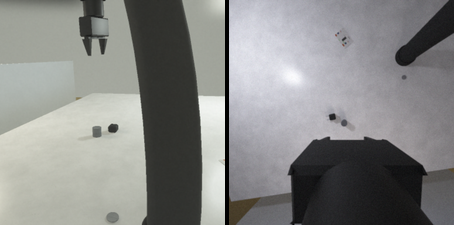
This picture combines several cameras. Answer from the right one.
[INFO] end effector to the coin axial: 0.251 m
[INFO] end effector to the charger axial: 0.250 m
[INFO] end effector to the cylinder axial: 0.242 m
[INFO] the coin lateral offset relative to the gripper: right 0.300 m
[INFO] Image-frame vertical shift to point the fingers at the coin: up
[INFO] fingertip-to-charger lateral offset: left 0.060 m
